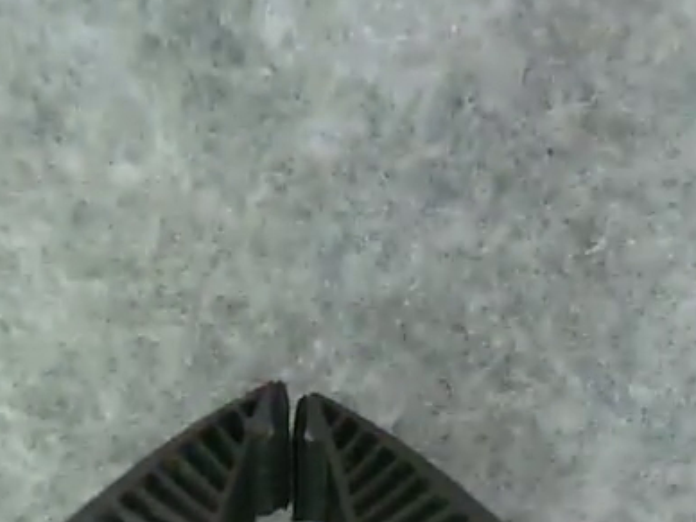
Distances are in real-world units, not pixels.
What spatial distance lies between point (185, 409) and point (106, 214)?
3.4 cm

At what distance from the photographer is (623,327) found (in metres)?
0.141

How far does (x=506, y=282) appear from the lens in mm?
138

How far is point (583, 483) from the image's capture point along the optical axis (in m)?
0.137

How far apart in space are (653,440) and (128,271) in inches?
3.68

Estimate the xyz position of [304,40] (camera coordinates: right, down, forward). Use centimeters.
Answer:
(-0.7, -3.7, 13.7)

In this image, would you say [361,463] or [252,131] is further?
[252,131]

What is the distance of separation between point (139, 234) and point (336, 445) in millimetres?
47

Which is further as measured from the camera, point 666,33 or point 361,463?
point 666,33

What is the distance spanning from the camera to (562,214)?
141mm

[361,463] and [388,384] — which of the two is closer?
[361,463]

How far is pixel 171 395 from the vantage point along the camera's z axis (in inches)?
5.06

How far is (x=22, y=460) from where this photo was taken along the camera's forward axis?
0.409 ft

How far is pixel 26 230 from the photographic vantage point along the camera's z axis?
128mm

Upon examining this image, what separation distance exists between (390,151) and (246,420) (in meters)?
0.052

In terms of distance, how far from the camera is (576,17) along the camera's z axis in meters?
0.145

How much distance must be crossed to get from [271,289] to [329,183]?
0.066ft

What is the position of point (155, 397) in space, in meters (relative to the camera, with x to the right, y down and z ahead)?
(-0.031, 0.022, 0.128)

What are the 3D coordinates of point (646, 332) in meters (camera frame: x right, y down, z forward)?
(0.052, 0.013, 0.141)

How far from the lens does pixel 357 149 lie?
5.38 inches

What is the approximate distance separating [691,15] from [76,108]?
10.9cm
